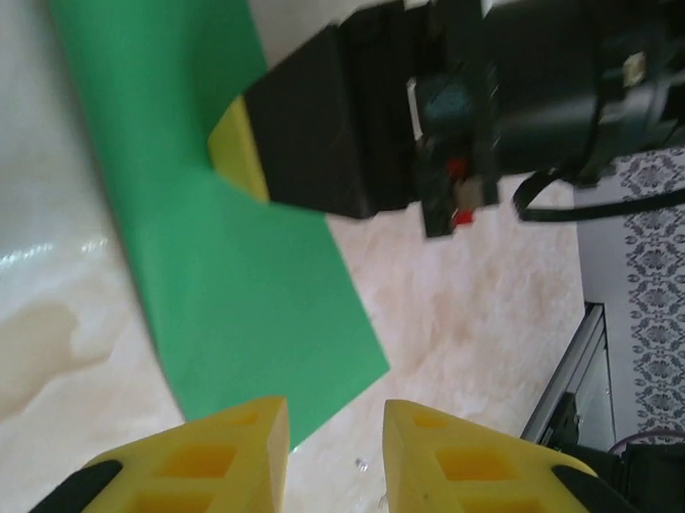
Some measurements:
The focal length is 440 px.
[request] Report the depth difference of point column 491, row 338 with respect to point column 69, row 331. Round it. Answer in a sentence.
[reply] Point column 491, row 338 is 0.24 m farther back.
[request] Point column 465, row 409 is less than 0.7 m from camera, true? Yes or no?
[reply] yes
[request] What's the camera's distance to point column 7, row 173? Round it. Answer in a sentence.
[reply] The depth is 0.12 m.
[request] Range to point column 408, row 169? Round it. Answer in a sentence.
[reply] I'd say 0.13 m.
